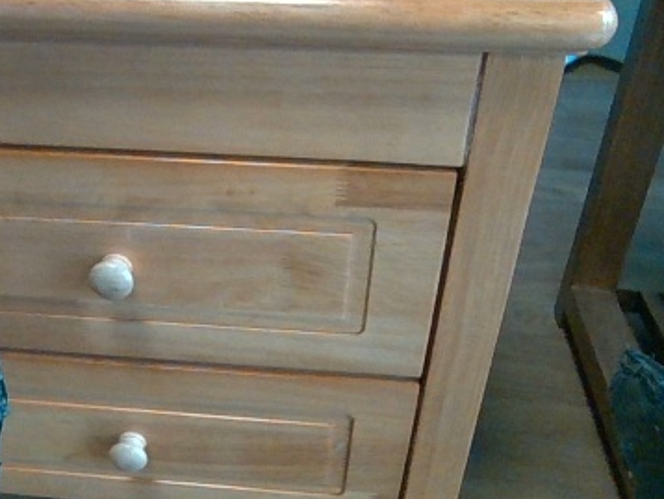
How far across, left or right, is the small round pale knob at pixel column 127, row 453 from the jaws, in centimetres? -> 8.1 centimetres left.
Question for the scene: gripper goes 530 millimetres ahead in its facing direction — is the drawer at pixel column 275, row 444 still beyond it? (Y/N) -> N
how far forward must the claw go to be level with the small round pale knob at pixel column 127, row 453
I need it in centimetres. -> Roughly 27.3 centimetres.
